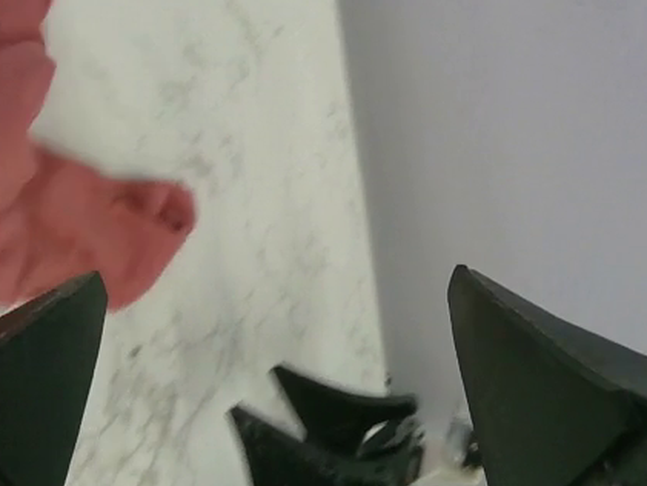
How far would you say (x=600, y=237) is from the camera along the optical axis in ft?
2.20

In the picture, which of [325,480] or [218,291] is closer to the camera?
[325,480]

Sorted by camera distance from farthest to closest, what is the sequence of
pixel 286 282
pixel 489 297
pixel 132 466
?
pixel 286 282 > pixel 132 466 > pixel 489 297

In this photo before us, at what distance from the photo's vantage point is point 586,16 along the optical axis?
24.65 inches

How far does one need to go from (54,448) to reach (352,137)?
65.7 centimetres

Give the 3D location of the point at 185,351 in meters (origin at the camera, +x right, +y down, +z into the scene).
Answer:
(-0.127, 0.098, 0.548)

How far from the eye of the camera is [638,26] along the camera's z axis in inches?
23.67

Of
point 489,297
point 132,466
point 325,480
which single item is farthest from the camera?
point 132,466

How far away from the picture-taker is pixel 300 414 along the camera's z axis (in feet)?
1.70

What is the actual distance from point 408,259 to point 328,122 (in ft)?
0.73

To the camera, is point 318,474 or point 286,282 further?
point 286,282

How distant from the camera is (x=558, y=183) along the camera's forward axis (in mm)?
682

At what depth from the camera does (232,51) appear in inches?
22.92

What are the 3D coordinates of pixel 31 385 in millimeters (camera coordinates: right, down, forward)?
(-51, 25, 103)

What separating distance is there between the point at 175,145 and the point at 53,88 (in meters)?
0.12

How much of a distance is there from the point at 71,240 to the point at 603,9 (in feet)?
1.82

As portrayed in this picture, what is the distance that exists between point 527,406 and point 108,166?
1.434ft

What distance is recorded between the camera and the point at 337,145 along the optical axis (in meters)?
0.72

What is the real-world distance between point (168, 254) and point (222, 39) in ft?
0.75

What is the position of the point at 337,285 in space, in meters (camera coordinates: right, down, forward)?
(0.015, 0.049, 0.725)

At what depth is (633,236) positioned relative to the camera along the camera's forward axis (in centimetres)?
65.0

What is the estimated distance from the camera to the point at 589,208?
0.67 metres
